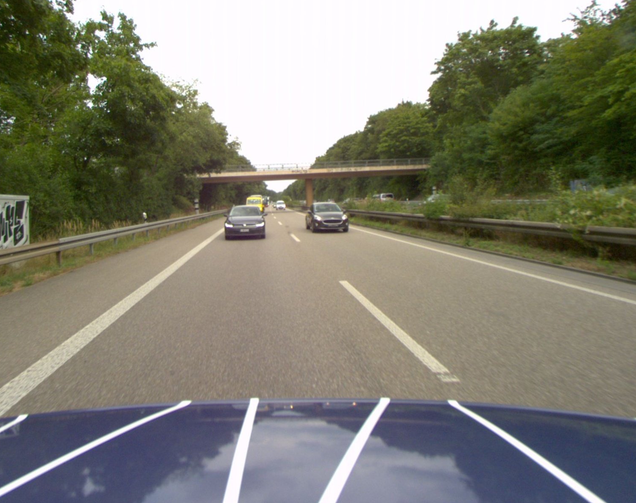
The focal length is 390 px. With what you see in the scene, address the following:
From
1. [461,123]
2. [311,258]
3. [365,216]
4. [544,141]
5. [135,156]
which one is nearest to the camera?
[311,258]

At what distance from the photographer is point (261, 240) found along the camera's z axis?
1602cm

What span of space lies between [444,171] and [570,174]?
20774 millimetres

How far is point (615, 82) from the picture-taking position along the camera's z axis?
86.9ft

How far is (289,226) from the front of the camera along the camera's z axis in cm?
2396

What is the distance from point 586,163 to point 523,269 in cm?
2513

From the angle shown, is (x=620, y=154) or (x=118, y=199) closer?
(x=118, y=199)

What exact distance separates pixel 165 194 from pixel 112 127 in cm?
1514

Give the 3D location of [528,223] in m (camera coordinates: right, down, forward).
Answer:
(5.49, -0.82, 11.44)

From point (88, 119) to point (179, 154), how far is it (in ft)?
52.8

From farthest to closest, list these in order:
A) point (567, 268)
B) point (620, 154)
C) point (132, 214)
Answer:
point (620, 154), point (132, 214), point (567, 268)

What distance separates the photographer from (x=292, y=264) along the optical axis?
32.9ft

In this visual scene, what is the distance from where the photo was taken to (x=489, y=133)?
4318cm

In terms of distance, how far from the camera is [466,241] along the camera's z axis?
44.8ft

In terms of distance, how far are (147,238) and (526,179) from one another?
34354mm

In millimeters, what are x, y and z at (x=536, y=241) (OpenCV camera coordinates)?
(5627, -345, 11419)

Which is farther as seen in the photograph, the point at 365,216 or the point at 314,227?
the point at 365,216

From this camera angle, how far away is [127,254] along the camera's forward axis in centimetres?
1257

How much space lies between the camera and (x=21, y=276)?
8.24 m

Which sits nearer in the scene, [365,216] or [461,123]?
[365,216]

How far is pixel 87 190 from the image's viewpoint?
16958 millimetres

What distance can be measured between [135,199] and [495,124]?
101ft

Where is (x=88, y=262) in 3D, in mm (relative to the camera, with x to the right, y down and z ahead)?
(-6877, 355, 10636)
